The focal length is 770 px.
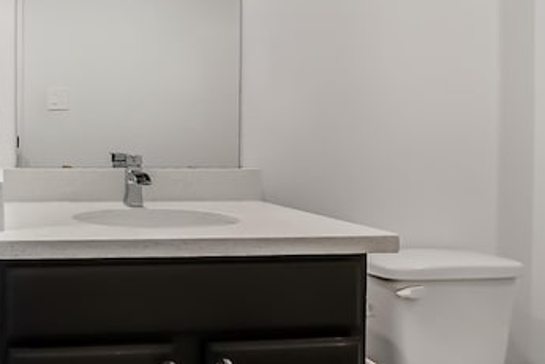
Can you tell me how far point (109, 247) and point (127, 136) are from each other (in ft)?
2.71

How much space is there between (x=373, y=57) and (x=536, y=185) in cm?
64

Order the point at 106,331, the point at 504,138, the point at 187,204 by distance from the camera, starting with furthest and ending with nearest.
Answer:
1. the point at 504,138
2. the point at 187,204
3. the point at 106,331

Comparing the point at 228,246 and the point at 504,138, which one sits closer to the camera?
the point at 228,246

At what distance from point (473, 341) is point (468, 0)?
101cm

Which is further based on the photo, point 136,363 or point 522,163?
point 522,163

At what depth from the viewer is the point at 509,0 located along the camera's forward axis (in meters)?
2.44

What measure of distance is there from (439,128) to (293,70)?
48 centimetres

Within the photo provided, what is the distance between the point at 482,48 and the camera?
7.94 feet

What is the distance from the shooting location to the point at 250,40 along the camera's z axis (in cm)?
223

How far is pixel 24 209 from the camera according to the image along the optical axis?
6.04ft

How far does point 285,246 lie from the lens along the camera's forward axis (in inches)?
56.2

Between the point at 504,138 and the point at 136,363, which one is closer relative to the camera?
the point at 136,363

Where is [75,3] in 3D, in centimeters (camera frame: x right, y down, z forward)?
(-54, -49, 209)

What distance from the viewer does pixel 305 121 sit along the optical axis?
228cm

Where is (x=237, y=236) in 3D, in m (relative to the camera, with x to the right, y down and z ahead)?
(-0.06, 0.10, 1.41)

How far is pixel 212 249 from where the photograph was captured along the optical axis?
1386mm

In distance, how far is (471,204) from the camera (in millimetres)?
2426

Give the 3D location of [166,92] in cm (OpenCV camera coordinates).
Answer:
(-30, -25, 216)

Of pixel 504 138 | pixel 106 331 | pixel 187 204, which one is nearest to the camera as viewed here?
pixel 106 331

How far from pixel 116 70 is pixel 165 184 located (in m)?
0.34

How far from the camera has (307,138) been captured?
2.29 m

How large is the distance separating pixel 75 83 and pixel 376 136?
35.2 inches
